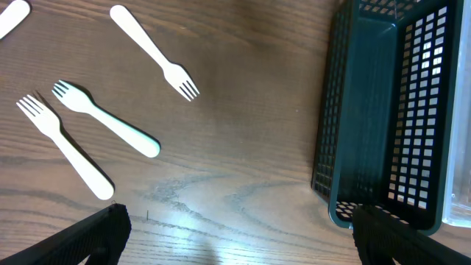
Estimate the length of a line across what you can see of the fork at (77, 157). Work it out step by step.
Physical size ≈ 16.8 cm
Edges: (25, 97), (111, 196)
Size in pixels = √((111 − 25)² + (196 − 97)²) = 131 px
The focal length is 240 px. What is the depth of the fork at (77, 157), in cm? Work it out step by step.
Depth = focal length × physical size / size in pixels = 240 × 16.8 / 131 = 30.8 cm
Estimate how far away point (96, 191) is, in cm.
30.6
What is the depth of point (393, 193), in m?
0.317
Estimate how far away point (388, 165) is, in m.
0.331
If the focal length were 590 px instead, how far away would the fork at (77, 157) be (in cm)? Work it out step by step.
Depth = focal length × physical size / size in pixels = 590 × 16.8 / 131 = 75.7 cm
